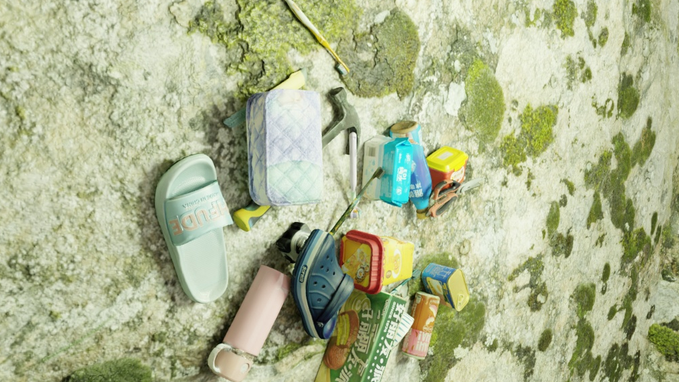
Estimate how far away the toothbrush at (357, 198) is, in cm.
120.0
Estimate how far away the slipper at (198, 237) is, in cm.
96.4
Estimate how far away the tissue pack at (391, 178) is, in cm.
124.0
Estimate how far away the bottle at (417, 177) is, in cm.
132.1
